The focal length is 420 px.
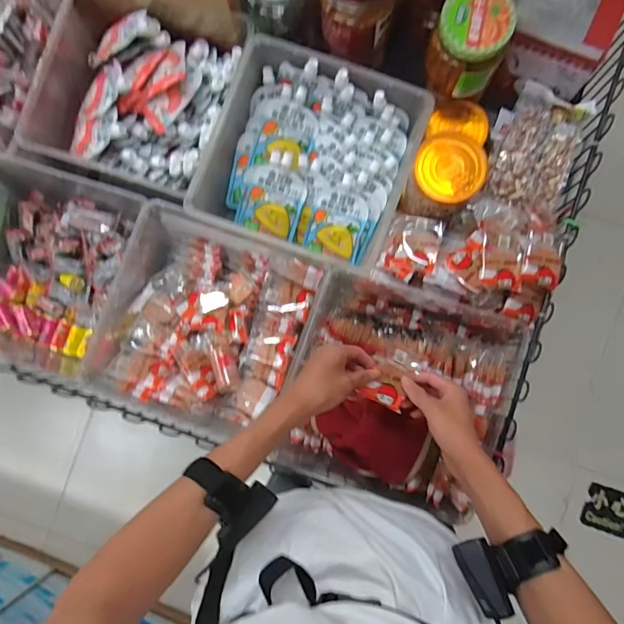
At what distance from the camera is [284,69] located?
701mm

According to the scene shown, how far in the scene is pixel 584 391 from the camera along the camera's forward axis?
1376 millimetres

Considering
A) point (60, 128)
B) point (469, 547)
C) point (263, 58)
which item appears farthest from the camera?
point (60, 128)

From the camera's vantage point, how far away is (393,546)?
0.42 metres

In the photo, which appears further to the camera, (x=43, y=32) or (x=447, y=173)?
(x=43, y=32)

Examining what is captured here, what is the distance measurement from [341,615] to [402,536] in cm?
14.4

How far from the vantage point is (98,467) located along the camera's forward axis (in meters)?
1.50

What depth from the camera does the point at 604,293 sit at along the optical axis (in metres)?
1.39

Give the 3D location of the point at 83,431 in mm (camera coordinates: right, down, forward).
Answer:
(-806, 426, 1479)

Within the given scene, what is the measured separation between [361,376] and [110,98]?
0.59m

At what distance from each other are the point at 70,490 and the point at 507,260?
5.172 feet

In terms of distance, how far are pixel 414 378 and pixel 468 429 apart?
9.4cm

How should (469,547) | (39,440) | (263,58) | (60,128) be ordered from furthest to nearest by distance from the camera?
1. (39,440)
2. (60,128)
3. (263,58)
4. (469,547)

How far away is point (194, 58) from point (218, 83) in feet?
0.21

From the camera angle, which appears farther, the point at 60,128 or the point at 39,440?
the point at 39,440

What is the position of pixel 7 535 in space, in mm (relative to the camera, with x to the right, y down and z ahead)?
(-1072, 792, 1460)

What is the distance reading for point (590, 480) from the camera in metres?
1.28

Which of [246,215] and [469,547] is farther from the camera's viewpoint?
[246,215]

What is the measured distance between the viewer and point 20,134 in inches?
26.93

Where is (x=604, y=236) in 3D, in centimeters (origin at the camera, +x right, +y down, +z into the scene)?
(100.9, -25.7, 145.6)

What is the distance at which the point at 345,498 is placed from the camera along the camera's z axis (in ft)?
1.66

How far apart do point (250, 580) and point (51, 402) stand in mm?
1419

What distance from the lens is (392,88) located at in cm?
66.3
